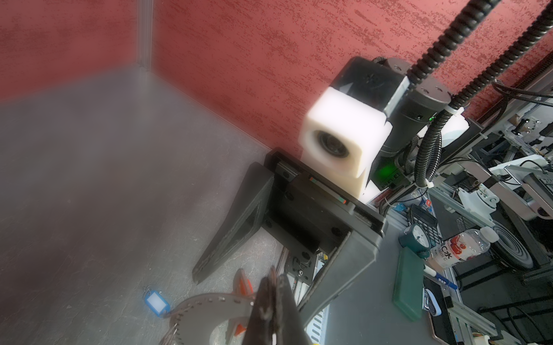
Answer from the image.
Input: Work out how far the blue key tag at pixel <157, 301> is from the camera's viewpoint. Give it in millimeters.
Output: 383
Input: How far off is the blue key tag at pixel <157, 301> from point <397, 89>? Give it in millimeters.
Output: 456
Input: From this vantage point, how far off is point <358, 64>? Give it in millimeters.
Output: 101
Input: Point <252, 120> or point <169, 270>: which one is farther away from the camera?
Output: point <252, 120>
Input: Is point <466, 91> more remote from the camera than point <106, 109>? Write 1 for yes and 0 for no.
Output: 0
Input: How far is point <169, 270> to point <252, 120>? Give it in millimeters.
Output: 540
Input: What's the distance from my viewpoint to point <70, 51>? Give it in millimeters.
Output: 563
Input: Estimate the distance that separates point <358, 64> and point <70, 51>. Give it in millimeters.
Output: 789
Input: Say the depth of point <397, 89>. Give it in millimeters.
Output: 95
